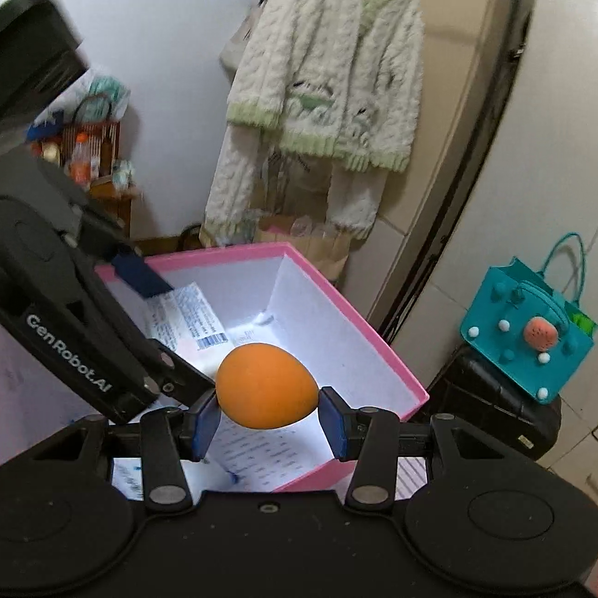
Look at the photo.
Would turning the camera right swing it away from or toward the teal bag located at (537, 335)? toward
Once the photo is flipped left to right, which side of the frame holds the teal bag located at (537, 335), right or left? left
